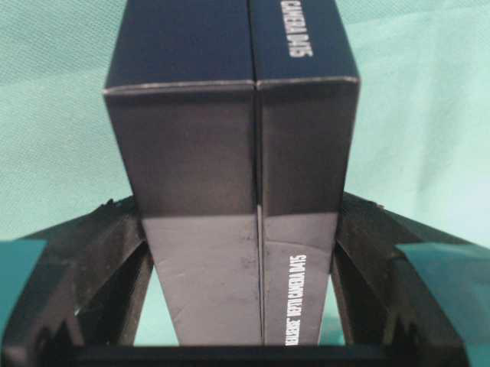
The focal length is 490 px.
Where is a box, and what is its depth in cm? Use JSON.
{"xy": [179, 93], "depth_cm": 9.9}
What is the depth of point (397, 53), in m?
0.239
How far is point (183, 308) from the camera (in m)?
0.152
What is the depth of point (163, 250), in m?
0.134
